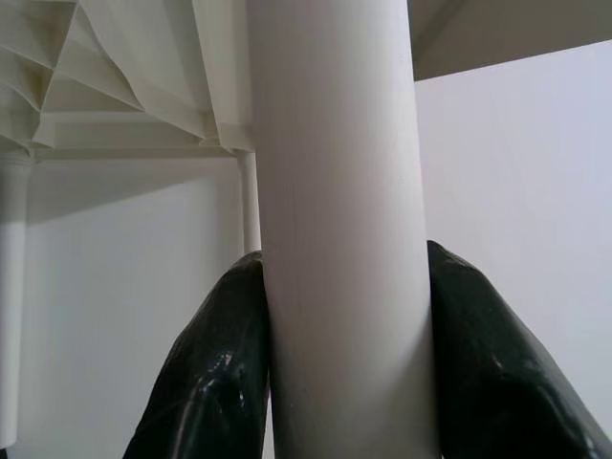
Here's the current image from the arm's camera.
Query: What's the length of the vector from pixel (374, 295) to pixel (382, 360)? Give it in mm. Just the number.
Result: 11
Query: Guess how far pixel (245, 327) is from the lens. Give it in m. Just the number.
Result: 0.064
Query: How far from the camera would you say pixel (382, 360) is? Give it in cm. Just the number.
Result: 6.3
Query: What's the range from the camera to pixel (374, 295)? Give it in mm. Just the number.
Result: 63
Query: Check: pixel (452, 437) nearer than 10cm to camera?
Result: yes
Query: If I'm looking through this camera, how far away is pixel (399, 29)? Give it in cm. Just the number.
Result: 7.0
